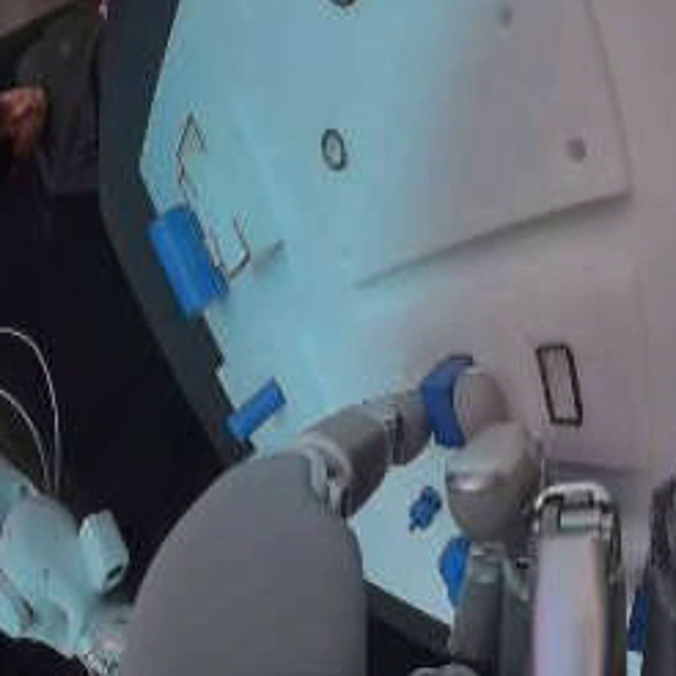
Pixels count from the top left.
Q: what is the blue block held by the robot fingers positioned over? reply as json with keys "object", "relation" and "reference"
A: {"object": "blue block", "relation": "over", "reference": "white board"}
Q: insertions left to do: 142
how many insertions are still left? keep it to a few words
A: 142 insertions left
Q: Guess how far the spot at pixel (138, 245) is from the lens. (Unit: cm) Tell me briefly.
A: Roughly 45.8 centimeters from the viewpoint.
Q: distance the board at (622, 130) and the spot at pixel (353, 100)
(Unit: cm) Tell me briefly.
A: ~8.3 centimeters
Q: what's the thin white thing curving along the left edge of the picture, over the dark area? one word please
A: cable
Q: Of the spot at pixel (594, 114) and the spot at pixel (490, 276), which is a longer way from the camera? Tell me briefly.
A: I think the spot at pixel (490, 276).
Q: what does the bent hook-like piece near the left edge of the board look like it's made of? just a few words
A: metal wire, by the look of it
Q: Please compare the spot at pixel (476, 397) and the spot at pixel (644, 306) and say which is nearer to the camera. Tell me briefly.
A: The spot at pixel (644, 306), by the look of it.
